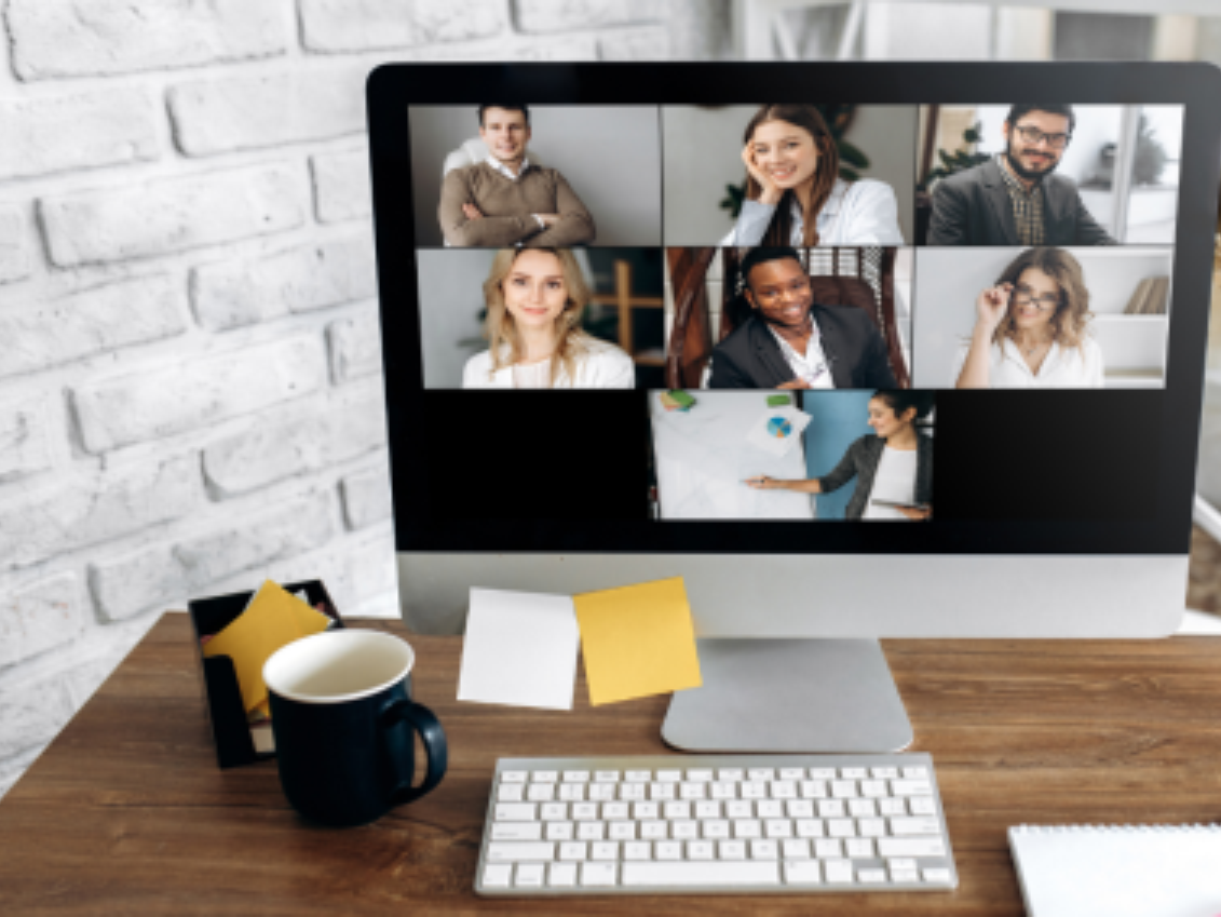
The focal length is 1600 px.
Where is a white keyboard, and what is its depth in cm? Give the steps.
Pixel: (714, 824)
Edge pixels: (484, 827), (944, 824)
Apparent span = sqrt((944 - 484)^2 + (827 - 824)^2) = 460 px
Real span ≈ 27.3 cm
Distance = focal length * real span / apparent span = 1600 * 27.3 / 460 = 95.0 cm
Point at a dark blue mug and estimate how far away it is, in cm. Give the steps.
Pixel: (351, 727)
Edge pixels: (325, 633), (374, 818)
Apparent span = sqrt((374 - 325)^2 + (818 - 633)^2) = 191 px
Real span ≈ 11.5 cm
Distance = focal length * real span / apparent span = 1600 * 11.5 / 191 = 96.3 cm
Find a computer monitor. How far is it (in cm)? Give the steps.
Pixel: (798, 354)
Edge pixels: (383, 341), (1199, 374)
Apparent span = sqrt((1199 - 383)^2 + (374 - 341)^2) = 817 px
Real span ≈ 51.9 cm
Distance = focal length * real span / apparent span = 1600 * 51.9 / 817 = 101.6 cm
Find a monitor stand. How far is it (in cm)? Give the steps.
Pixel: (788, 698)
Edge pixels: (672, 701), (898, 698)
Apparent span = sqrt((898 - 672)^2 + (701 - 698)^2) = 226 px
Real span ≈ 15.6 cm
Distance = focal length * real span / apparent span = 1600 * 15.6 / 226 = 110.4 cm
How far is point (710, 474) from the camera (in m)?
1.042
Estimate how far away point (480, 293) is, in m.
1.011
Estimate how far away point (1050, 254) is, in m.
1.002
